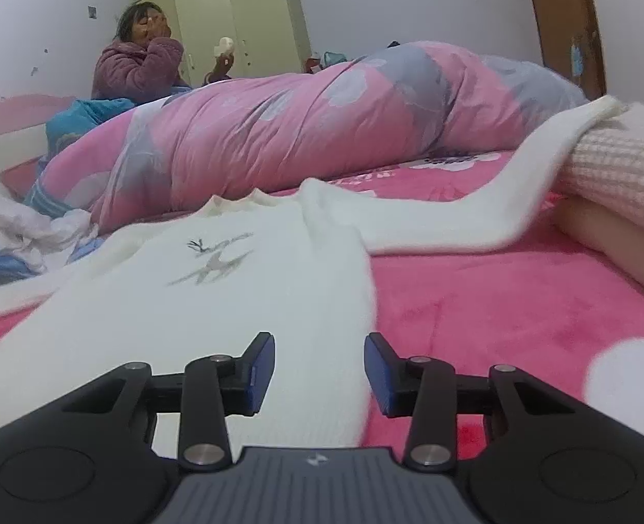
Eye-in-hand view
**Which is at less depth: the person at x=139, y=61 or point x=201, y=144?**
Point x=201, y=144 is closer.

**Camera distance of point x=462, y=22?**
I'd estimate 81.9 in.

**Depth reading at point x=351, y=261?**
I'd say 15.0 in.

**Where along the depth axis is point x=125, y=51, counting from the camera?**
Roughly 39.1 in.

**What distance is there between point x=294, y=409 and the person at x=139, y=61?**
About 47.6 in apart.

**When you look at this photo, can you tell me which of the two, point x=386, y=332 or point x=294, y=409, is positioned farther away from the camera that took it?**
point x=386, y=332

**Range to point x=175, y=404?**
Its depth is about 3.5 in.

